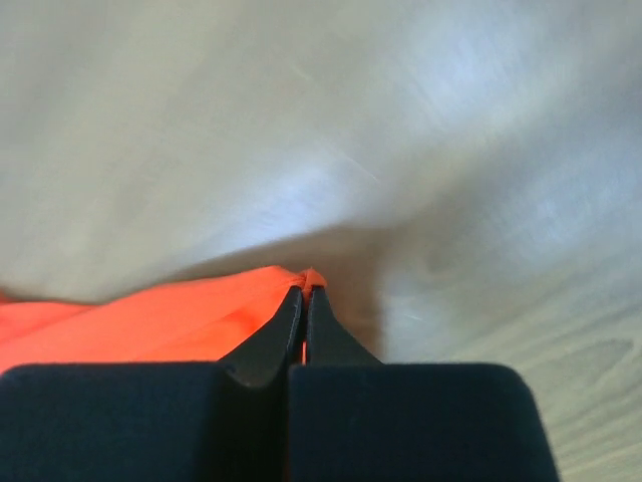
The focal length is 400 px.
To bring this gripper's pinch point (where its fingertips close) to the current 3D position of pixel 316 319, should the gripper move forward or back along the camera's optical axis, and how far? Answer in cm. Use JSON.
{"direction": "back", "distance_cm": 4.2}

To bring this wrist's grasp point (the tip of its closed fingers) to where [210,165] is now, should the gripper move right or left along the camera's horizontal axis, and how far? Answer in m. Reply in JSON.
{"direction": "left", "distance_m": 0.053}

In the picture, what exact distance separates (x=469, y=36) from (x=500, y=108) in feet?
0.103

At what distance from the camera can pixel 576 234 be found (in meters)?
0.164

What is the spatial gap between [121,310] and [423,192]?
18.8 centimetres

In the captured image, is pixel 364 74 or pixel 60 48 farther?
pixel 60 48

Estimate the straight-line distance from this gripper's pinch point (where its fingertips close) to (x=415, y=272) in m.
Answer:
0.063

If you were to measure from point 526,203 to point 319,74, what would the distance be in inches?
4.20

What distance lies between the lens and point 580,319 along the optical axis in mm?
171

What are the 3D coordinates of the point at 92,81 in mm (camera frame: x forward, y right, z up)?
(213, -127, 88)

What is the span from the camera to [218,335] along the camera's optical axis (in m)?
0.222

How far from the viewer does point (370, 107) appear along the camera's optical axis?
17.5cm

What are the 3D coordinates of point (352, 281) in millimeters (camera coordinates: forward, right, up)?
(197, 14, -19)

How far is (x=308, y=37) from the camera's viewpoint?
17.6 cm

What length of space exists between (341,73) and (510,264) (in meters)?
0.113

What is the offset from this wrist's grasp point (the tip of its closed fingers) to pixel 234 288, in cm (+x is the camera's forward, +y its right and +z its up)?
(6.2, -4.2, -0.5)

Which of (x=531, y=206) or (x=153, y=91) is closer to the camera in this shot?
(x=531, y=206)

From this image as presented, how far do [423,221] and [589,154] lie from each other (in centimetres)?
7.0

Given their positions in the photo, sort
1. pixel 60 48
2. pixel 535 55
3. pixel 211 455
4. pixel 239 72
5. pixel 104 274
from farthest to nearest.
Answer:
pixel 104 274
pixel 60 48
pixel 239 72
pixel 535 55
pixel 211 455

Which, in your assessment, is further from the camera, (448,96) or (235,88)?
(235,88)

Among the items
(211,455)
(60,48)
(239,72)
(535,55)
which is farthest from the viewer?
(60,48)

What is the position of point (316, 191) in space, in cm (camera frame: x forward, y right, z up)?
(19.2, -0.4, 2.5)

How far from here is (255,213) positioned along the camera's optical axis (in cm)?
20.4

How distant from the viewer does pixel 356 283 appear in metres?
0.197

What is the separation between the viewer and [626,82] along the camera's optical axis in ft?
0.481

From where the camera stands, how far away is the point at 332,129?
0.598ft

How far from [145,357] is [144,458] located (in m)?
0.239
